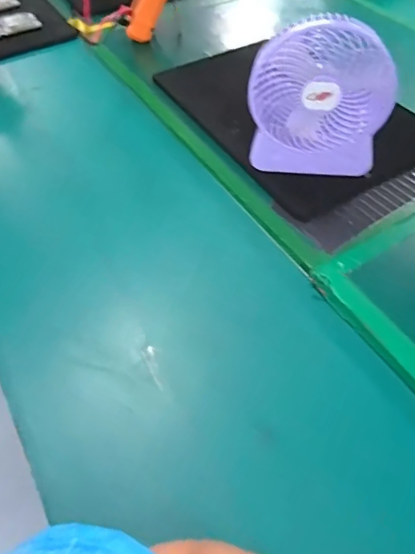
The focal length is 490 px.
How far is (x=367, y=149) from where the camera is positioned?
0.520 m

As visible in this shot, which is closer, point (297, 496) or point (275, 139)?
point (297, 496)

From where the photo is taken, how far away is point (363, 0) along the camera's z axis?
1.045 metres

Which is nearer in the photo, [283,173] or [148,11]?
[283,173]

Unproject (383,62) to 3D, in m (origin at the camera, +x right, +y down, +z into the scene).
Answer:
(0.167, -0.204, 0.448)

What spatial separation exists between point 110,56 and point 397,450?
2.120 ft

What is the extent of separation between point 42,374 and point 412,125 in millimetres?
497

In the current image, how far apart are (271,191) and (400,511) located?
32.2cm

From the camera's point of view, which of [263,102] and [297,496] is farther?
[263,102]

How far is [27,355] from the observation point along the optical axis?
1.596 ft

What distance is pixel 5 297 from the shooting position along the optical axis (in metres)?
0.529

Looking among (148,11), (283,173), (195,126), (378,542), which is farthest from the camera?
(148,11)

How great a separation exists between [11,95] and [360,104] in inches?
20.40

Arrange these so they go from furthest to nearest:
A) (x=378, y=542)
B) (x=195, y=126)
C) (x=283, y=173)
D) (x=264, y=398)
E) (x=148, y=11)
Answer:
1. (x=148, y=11)
2. (x=195, y=126)
3. (x=283, y=173)
4. (x=264, y=398)
5. (x=378, y=542)

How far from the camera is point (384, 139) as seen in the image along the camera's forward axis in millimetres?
576

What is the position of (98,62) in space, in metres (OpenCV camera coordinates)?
(-0.163, -0.324, 0.712)

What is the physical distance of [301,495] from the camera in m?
0.441

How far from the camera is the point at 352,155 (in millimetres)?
524

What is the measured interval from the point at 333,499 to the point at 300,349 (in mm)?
130

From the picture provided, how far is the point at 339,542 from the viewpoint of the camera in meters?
0.414

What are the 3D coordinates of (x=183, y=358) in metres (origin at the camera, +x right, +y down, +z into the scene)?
(-0.025, 0.081, 0.516)

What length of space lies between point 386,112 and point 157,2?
429mm

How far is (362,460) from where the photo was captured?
17.11 inches
